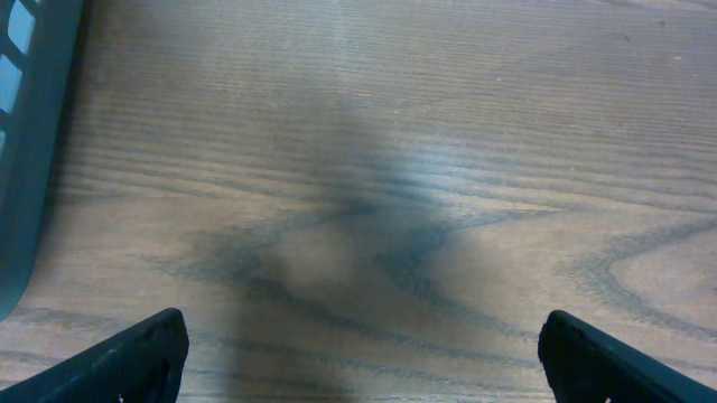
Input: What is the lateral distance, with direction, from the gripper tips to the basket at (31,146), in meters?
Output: I'd say 0.175 m to the left.
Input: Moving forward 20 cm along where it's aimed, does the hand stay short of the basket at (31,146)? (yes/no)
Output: No.
